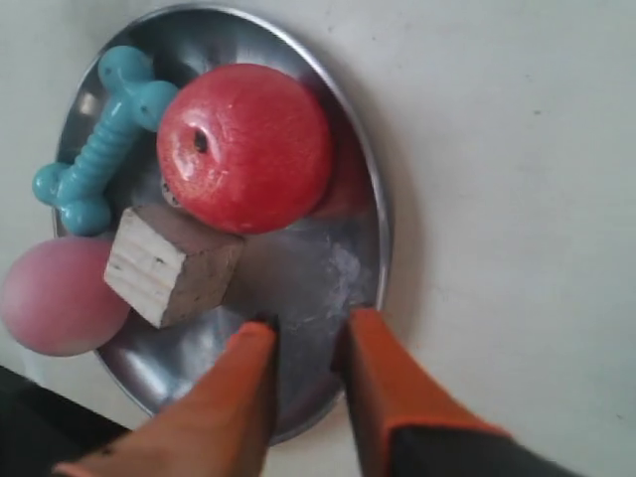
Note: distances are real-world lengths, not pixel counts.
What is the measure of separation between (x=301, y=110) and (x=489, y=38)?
0.292ft

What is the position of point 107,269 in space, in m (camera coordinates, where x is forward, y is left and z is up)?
(0.290, 0.123, -0.031)

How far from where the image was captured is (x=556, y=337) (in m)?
0.217

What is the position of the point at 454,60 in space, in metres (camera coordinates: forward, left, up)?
(0.227, -0.064, 0.073)

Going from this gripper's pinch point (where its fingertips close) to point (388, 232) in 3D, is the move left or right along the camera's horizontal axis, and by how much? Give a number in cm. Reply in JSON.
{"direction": "right", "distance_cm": 3.5}

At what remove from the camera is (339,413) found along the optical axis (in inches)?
10.94

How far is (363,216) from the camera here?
0.252 metres

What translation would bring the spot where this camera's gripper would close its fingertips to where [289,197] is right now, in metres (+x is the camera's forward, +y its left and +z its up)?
(0.103, 0.012, 0.041)

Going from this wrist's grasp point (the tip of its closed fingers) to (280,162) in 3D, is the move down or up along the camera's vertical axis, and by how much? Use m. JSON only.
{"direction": "up", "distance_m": 0.056}

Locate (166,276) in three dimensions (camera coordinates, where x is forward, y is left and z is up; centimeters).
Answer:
(26.5, 8.1, -3.2)

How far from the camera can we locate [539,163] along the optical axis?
0.213m

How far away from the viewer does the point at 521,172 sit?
217 mm

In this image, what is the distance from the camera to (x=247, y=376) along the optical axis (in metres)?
0.089

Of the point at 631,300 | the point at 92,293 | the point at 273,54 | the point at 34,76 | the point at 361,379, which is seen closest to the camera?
the point at 361,379

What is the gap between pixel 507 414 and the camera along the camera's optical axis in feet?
0.759

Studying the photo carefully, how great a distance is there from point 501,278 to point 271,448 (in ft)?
0.591

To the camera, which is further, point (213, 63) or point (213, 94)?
point (213, 63)

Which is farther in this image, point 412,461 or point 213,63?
point 213,63

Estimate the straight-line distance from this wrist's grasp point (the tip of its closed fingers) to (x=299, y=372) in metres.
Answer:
0.174

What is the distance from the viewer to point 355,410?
0.387ft

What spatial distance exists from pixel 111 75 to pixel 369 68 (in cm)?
15.5

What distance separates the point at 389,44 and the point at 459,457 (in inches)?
8.44

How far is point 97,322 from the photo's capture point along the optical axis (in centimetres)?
31.4

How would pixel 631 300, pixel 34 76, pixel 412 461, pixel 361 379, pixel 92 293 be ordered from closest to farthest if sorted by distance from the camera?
1. pixel 412 461
2. pixel 361 379
3. pixel 631 300
4. pixel 92 293
5. pixel 34 76

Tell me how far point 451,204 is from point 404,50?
0.078 m

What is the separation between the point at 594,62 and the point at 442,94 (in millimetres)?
62

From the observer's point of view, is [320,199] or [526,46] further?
[320,199]
